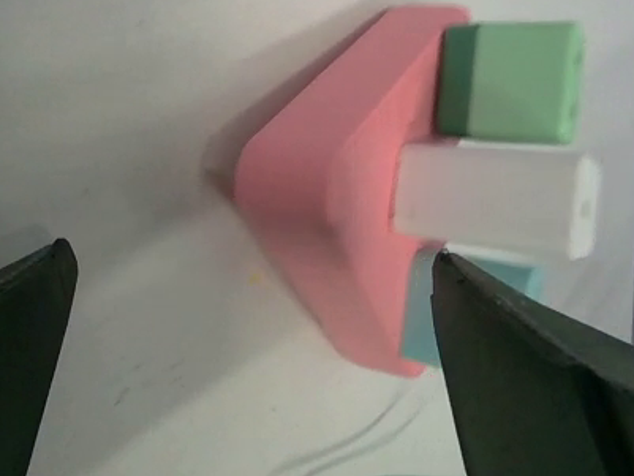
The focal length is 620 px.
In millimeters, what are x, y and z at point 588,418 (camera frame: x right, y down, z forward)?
(33, 22, 78)

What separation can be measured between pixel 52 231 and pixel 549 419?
0.404ft

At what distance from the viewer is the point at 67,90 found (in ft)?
0.495

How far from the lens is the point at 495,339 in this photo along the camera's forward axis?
109 mm

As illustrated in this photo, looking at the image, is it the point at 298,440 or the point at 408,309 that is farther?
the point at 298,440

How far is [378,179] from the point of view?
193 mm

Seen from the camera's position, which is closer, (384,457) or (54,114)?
(54,114)

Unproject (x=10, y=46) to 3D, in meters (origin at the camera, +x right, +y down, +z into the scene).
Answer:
(-0.072, -0.045, 0.138)

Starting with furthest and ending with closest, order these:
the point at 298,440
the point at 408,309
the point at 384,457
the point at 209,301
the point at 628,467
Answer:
the point at 384,457 → the point at 298,440 → the point at 408,309 → the point at 209,301 → the point at 628,467

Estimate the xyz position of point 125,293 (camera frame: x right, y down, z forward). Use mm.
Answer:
(-55, 16, 177)

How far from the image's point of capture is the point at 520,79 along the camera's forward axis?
0.694 feet

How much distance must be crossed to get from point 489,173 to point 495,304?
0.298 feet

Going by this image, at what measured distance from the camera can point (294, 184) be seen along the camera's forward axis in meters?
0.172

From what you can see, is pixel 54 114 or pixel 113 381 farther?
pixel 113 381

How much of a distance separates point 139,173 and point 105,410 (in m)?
0.069

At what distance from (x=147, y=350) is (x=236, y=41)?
0.099m

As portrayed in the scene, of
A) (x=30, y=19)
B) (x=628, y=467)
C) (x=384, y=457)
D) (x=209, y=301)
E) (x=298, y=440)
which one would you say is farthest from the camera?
(x=384, y=457)

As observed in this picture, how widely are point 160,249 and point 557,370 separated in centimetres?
12.6

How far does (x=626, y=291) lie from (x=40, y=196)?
0.604 m

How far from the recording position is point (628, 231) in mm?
595

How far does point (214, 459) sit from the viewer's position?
21.8 centimetres

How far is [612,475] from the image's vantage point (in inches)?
2.90

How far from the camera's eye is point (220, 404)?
215 millimetres
